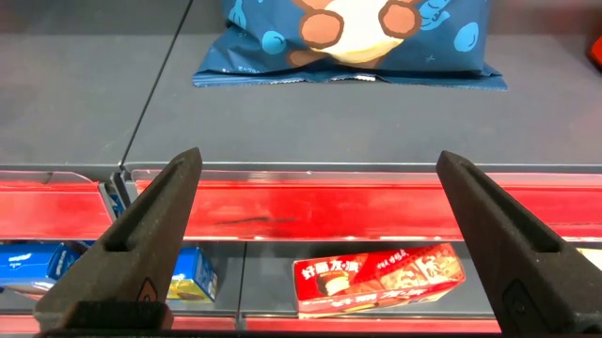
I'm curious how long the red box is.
24.1 cm
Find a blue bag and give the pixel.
<348, 38>
